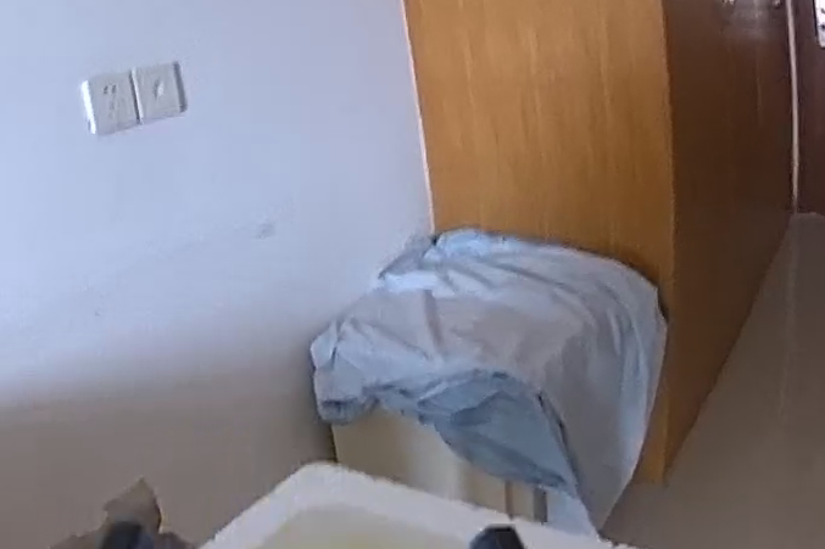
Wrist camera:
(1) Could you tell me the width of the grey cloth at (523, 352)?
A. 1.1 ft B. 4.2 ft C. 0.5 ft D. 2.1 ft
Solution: D.
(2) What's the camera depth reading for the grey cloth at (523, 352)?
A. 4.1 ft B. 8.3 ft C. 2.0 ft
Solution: A.
